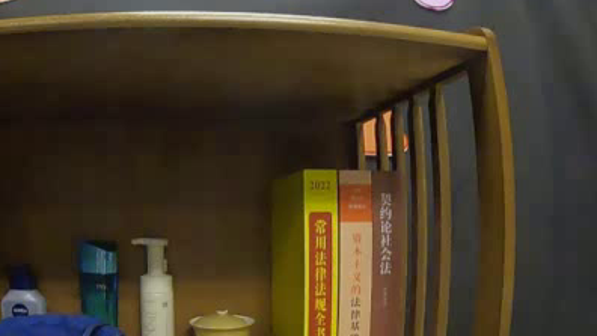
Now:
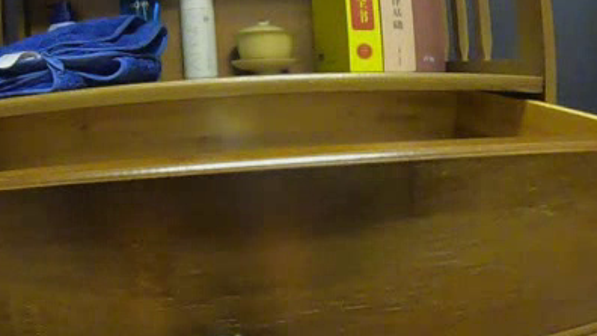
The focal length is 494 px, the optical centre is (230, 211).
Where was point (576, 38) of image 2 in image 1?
[538, 250]
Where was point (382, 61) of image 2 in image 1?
out of view
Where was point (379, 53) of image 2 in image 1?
out of view
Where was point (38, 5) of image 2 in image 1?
out of view
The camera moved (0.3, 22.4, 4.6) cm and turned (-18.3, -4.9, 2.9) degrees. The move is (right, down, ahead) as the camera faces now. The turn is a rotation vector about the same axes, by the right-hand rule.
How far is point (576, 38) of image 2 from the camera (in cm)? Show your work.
In image 1: (538, 250)
Lens distortion: too large to triangulate
Estimated depth ≈ 89.1 cm
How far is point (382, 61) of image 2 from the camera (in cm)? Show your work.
In image 1: out of view, so can't triangulate
Estimated depth ≈ 51.6 cm
